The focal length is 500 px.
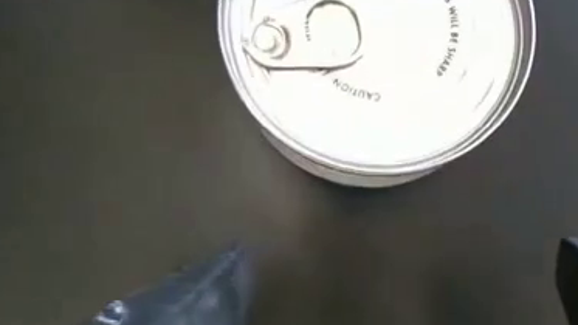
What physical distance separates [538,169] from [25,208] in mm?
158

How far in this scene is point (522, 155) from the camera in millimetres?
155

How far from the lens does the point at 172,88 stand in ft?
0.545

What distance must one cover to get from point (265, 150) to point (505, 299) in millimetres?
88

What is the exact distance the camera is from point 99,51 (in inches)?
6.69

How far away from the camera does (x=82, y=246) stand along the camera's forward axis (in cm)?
15.8

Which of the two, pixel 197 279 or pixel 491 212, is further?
pixel 491 212

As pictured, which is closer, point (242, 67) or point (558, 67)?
point (242, 67)

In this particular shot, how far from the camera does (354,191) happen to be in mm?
156

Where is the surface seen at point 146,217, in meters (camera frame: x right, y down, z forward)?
(-0.042, 0.017, 0.158)

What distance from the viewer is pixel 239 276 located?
0.099m

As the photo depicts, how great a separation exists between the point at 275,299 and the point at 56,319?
6.2 cm

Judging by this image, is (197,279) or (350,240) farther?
(350,240)

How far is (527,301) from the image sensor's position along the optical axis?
0.475ft

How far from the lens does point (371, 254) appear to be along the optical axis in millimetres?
151

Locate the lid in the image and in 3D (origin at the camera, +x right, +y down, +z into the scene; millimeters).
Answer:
[377, 36], at (22, -31, 123)

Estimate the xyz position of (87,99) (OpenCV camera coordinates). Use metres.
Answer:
(-0.061, -0.019, 0.167)

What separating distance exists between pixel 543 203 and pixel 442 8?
0.073 meters
